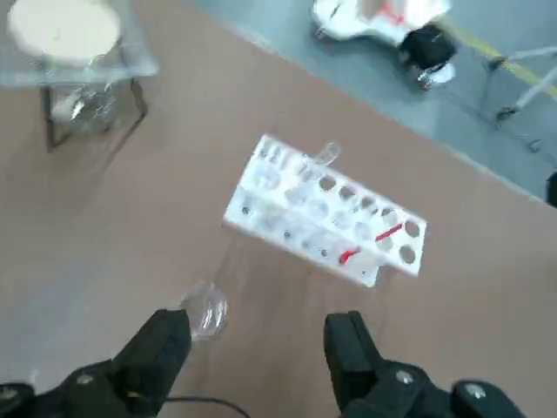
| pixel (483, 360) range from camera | 48 centimeters |
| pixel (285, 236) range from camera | 44 centimeters |
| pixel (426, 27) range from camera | 174 centimeters |
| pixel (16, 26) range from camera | 28 centimeters |
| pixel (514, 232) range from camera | 60 centimeters |
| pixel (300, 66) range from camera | 57 centimeters |
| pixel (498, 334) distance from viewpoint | 51 centimeters |
